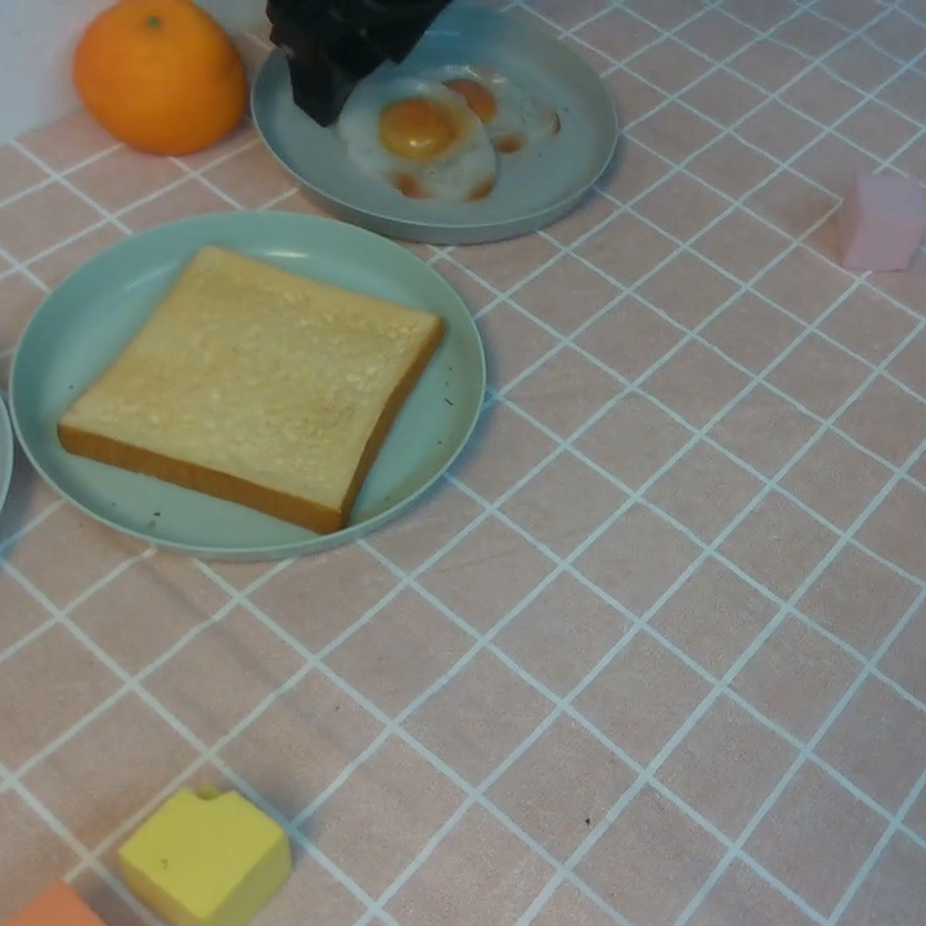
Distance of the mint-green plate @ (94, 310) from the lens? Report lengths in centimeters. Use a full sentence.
The range from the camera to the mint-green plate @ (94, 310) is 50.8 centimeters.
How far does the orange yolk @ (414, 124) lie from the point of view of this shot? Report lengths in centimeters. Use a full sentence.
The distance between the lens and the orange yolk @ (414, 124) is 59.3 centimeters.
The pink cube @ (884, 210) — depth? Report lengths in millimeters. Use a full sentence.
The distance between the lens and the pink cube @ (884, 210) is 583 millimeters.
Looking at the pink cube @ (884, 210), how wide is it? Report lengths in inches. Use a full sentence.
The real width of the pink cube @ (884, 210) is roughly 1.7 inches.
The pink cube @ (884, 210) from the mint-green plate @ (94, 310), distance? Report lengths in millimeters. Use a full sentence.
The vector from the pink cube @ (884, 210) to the mint-green plate @ (94, 310) has a length of 374 millimeters.
